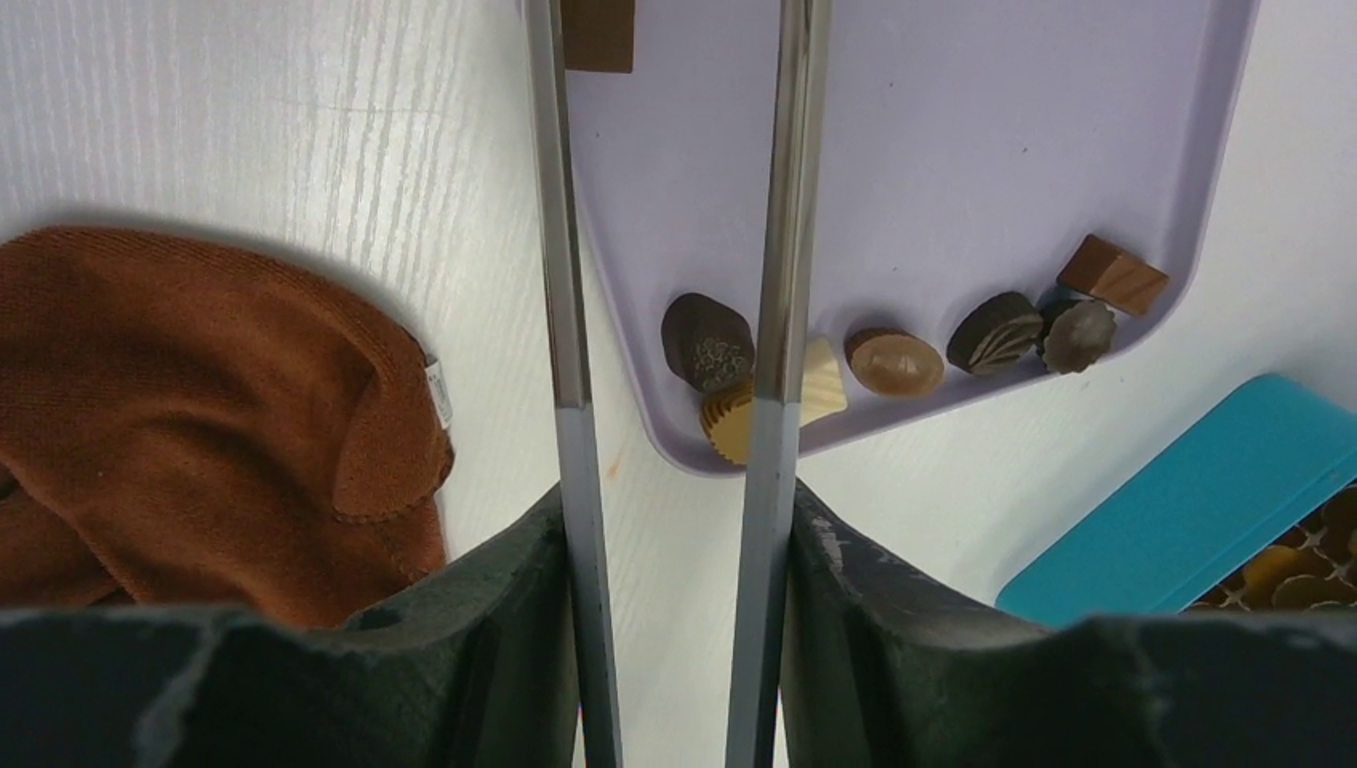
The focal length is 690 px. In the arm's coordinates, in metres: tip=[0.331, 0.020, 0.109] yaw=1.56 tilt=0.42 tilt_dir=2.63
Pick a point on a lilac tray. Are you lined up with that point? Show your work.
Lilac tray: at (1029, 116)
Spot straight below the gripper: (680, 473)
Offset right in the picture: about 0.139 m
Offset up in the picture: about 0.055 m
Picture right, in the arm's axes = (cos(yaw), sin(yaw)) = (cos(1.56), sin(1.56)) = (0.011, 1.000)
Picture up, in the arm's axes = (-sin(yaw), cos(yaw)) = (-1.000, 0.011)
Move = offset right * picture right + offset up * picture up = 0.139 * (0.011, 1.000) + 0.055 * (-1.000, 0.011) = (-0.053, 0.140) m
New position = tip + move = (0.331, 0.020) + (-0.053, 0.140) = (0.278, 0.160) m
Length of the move = sqrt((-0.053)^2 + 0.140^2) = 0.150 m
Lined up (within 0.02 m)? 0.150 >= 0.02, so no
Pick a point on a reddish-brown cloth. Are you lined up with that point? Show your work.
Reddish-brown cloth: at (228, 448)
Spot straight below the gripper: (680, 473)
Offset right in the picture: about -0.129 m
Offset up in the picture: about -0.034 m, ignoring height (the point only appears above the landing spot because of the viewpoint)
Picture right, in the arm's axes = (cos(yaw), sin(yaw)) = (cos(1.56), sin(1.56)) = (0.011, 1.000)
Picture up, in the arm's axes = (-sin(yaw), cos(yaw)) = (-1.000, 0.011)
Move = offset right * picture right + offset up * picture up = -0.129 * (0.011, 1.000) + (-0.034) * (-1.000, 0.011) = (0.033, -0.129) m
New position = tip + move = (0.331, 0.020) + (0.033, -0.129) = (0.364, -0.109) m
Length of the move = sqrt(0.033^2 + (-0.129)^2) = 0.133 m
Lined up (within 0.02 m)? 0.133 >= 0.02, so no
